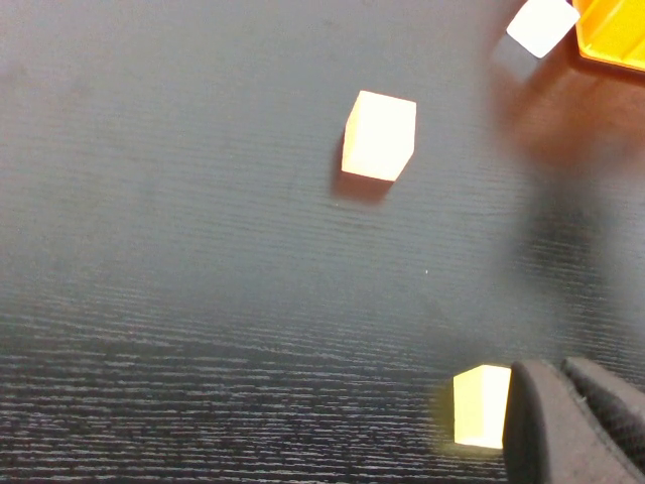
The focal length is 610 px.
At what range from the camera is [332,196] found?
1.295 feet

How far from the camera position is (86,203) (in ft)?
1.173

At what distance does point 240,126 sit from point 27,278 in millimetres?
160

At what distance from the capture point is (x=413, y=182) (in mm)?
413

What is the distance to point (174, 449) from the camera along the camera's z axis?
0.079 meters

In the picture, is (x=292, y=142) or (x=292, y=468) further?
(x=292, y=142)

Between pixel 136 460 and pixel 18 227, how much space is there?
12.10 inches

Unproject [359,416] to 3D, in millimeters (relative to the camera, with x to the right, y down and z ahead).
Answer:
(22, 92, 336)

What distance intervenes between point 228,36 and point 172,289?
196 millimetres

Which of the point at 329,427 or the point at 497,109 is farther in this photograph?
the point at 497,109

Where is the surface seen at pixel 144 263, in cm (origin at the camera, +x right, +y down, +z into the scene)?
(-9.9, 0.7, 34.9)

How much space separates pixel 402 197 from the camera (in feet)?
1.331

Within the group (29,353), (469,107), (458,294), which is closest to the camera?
(29,353)

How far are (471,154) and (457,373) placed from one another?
0.528ft

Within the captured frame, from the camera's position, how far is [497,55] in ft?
1.581

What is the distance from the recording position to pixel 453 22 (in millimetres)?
488

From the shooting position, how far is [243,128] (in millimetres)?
403

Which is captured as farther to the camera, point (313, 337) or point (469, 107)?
point (469, 107)

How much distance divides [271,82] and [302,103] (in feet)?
0.087

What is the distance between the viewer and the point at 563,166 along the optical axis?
44.7 cm

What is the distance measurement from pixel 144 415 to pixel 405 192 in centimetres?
21.4

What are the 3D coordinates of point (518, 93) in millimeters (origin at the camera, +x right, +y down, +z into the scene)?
(153, -121, 469)

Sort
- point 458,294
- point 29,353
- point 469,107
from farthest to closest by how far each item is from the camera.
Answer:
1. point 469,107
2. point 458,294
3. point 29,353
